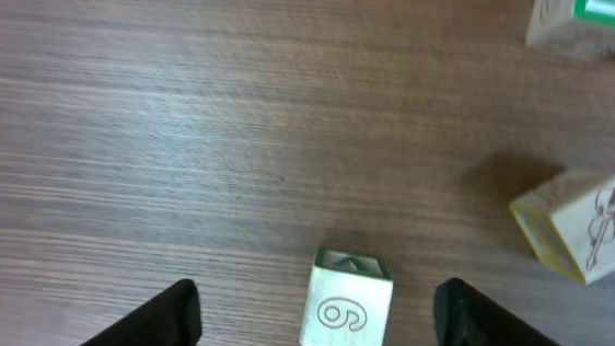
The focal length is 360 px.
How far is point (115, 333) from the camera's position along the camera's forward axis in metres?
0.07

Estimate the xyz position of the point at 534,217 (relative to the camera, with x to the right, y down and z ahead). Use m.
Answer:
(0.088, 0.017, 0.132)

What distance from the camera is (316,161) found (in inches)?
6.30

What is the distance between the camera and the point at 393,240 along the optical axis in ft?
0.52

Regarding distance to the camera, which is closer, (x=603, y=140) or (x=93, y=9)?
(x=603, y=140)

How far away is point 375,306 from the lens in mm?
127

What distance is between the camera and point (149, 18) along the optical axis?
167 mm

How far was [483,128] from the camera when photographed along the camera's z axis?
152 millimetres

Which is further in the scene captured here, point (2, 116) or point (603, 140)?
point (2, 116)

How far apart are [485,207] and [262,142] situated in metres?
0.10

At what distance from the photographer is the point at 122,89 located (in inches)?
6.66

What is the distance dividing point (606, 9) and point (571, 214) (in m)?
0.07

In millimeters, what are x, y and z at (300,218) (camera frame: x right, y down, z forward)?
(-3, 21, 161)

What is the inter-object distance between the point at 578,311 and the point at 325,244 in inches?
4.54

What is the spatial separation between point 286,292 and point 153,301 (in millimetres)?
92

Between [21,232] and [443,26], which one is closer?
[443,26]

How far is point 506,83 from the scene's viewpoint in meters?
0.15

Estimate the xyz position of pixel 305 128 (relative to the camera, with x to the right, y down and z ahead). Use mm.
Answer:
(-1, -20, 160)

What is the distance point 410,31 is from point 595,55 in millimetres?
78

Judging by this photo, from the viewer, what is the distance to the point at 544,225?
5.03 inches

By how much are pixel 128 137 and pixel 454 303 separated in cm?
15.4
